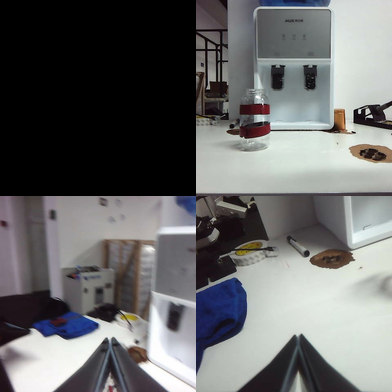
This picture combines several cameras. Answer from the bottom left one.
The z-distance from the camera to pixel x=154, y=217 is 3.24 m.
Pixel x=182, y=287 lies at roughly 0.43 m from the camera.
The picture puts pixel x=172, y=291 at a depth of 0.46 m.
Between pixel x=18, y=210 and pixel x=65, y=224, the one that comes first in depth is pixel x=65, y=224.
